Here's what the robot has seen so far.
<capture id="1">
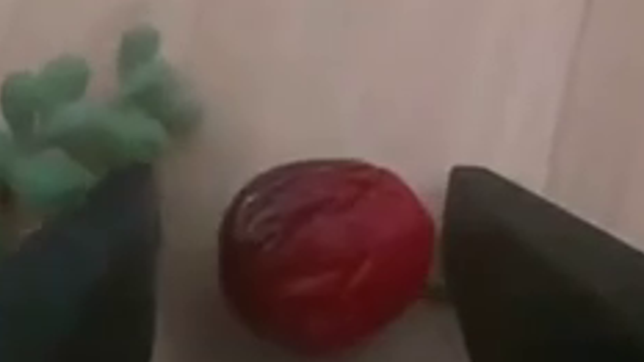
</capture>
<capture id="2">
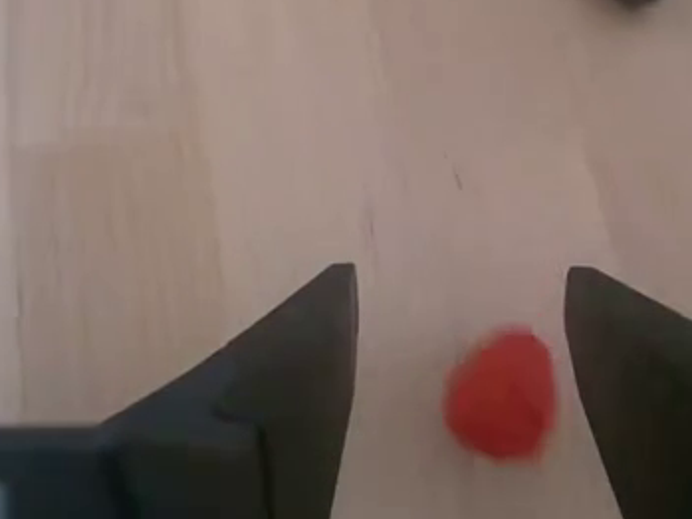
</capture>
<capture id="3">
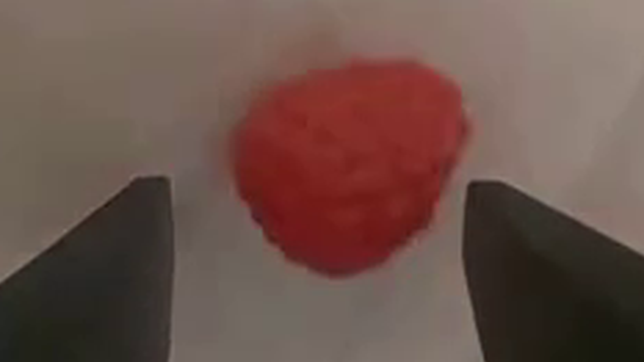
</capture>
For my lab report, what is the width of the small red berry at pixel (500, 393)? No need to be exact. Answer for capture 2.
approximately 24 millimetres
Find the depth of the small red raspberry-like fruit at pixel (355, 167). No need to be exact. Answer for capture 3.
approximately 100 millimetres
